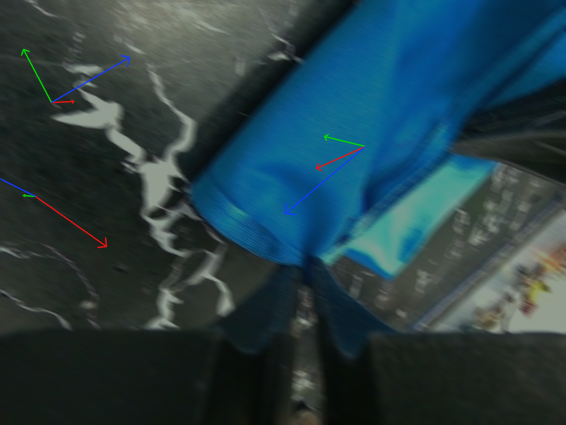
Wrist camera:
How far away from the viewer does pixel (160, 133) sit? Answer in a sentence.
Its depth is about 10.5 cm.
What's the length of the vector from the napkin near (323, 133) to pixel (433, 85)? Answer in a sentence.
It comes to 6.4 cm.
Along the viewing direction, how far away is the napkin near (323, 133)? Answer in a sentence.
It's about 12.2 cm away.
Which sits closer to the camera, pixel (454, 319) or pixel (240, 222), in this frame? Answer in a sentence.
That would be pixel (240, 222).
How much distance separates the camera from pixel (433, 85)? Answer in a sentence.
Its depth is about 15.3 cm.
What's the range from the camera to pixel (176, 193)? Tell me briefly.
11.9 cm, roughly.
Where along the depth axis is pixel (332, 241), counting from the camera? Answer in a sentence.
Pixel (332, 241) sits about 14.0 cm away.
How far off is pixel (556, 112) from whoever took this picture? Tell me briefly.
Roughly 14.1 cm.
